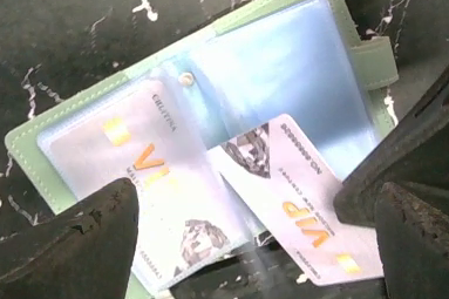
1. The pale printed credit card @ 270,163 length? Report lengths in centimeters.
8.2 cm
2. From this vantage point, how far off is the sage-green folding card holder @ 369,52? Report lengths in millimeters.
231 mm
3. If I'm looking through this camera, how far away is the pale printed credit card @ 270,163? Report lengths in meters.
0.213 m
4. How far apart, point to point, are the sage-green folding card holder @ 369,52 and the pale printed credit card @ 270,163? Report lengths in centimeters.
7.0 cm
